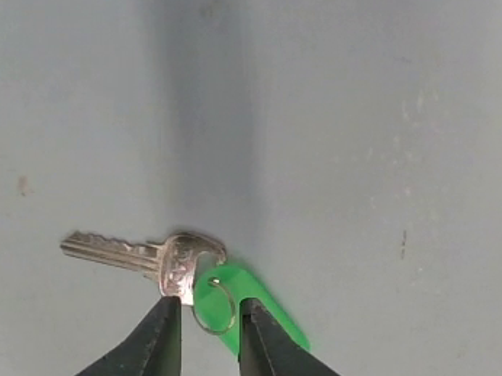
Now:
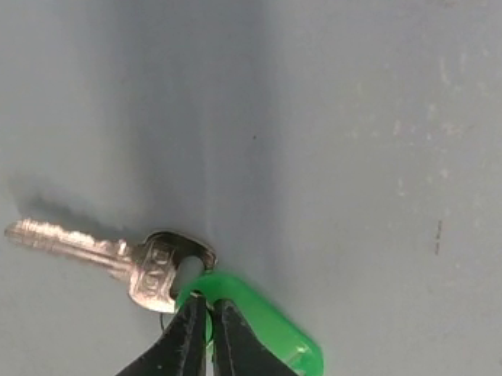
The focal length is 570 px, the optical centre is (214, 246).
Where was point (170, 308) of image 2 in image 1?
[190, 301]
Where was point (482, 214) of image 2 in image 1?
[438, 226]
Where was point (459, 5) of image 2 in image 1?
[416, 62]
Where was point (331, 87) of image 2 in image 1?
[319, 121]
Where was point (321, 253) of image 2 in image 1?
[309, 255]
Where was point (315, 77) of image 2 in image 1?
[306, 113]
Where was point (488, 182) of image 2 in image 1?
[442, 199]
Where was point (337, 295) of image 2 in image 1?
[322, 292]
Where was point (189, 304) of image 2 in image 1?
moved
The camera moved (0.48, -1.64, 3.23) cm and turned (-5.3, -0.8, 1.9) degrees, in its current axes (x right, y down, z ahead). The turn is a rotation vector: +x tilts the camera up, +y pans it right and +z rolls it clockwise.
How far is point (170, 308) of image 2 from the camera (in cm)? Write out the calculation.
In image 1: (190, 301)
Lens distortion: small
Without the rotation = (190, 301) rotated by (5.3, 0.8, -1.9) degrees = (199, 249)
Disparity in y = 249 − 308 = -59 px
Pixels from centre = 249 − 246 = 3 px
Depth = (focal length × move down − pixels from centre × move ahead) / disparity = (570 × (-1.64) − 3 × 3.23) / (-59) = (-934.8 − 9.69) / (-59) = -944.49 / (-59) = 16.0 cm
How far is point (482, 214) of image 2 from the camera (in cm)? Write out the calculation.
In image 1: (438, 226)
Lens distortion: small
Without the rotation = (438, 226) rotated by (5.3, 0.8, -1.9) degrees = (447, 165)
Disparity in y = 165 − 214 = -49 px
Pixels from centre = 165 − 246 = -81 px
Depth = (focal length × move down − pixels from centre × move ahead) / disparity = (570 × (-1.64) − (-81) × 3.23) / (-49) = (-934.8 − (-261.63)) / (-49) = -673.17 / (-49) = 13.7 cm
